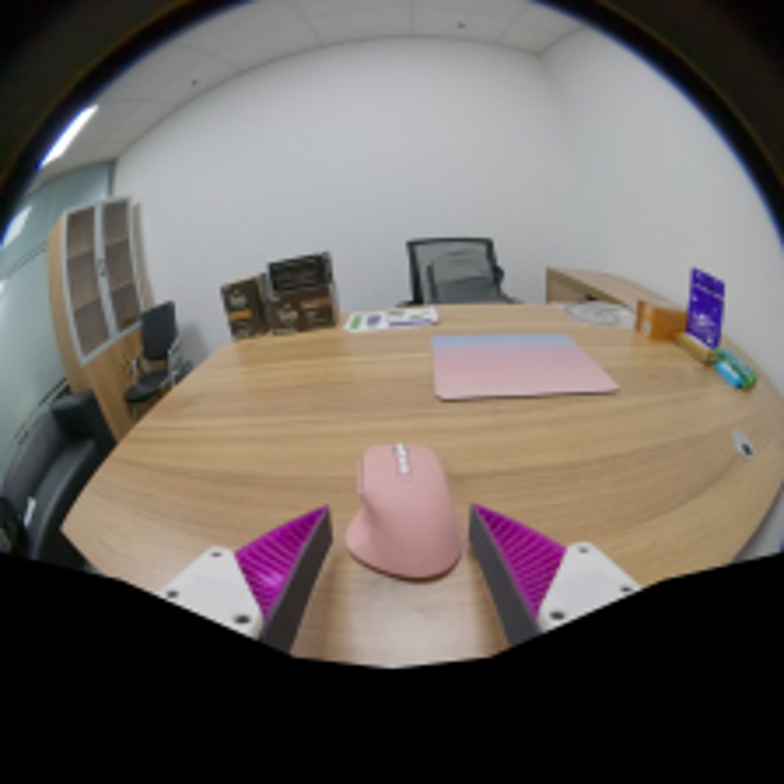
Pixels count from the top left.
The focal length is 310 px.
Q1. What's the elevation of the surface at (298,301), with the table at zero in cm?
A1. 7.3 centimeters

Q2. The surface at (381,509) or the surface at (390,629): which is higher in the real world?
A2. the surface at (381,509)

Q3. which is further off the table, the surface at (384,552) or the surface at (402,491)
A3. the surface at (402,491)

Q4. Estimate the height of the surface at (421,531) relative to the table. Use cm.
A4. 3.1 centimeters

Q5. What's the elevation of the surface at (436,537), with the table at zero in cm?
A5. 2.5 centimeters

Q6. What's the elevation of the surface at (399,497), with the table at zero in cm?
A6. 4.2 centimeters

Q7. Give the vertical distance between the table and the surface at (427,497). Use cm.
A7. 3.8 centimeters

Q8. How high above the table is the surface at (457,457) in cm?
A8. 0.0 centimeters

